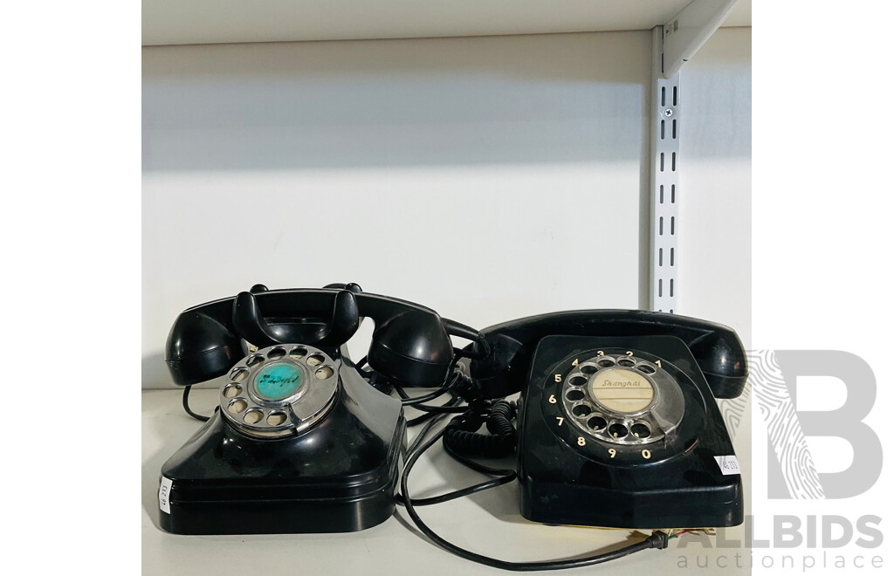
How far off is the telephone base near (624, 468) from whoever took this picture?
659 millimetres.
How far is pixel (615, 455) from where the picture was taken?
Roughly 671 millimetres from the viewpoint.
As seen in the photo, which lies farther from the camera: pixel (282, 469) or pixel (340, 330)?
Pixel (340, 330), I'd say.
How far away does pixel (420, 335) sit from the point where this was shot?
It's about 776 millimetres away.
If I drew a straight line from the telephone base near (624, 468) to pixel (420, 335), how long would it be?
227 millimetres
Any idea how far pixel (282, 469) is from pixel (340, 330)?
156 millimetres or so.
